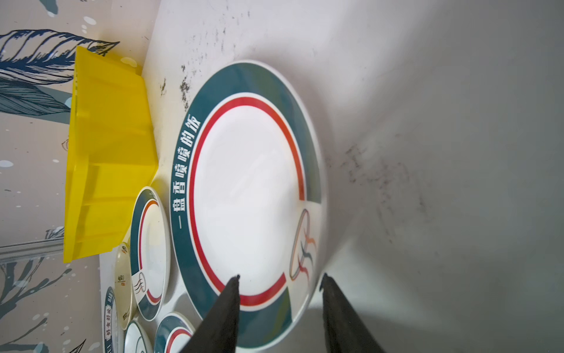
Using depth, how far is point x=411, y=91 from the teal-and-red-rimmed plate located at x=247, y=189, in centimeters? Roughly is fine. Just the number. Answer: 12
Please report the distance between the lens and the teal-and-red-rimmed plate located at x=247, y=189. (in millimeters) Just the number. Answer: 161
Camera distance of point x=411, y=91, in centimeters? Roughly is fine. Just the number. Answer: 9
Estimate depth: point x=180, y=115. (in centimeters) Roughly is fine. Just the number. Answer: 28
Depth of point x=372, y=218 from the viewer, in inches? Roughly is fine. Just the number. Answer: 4
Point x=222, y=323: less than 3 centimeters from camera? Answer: nope
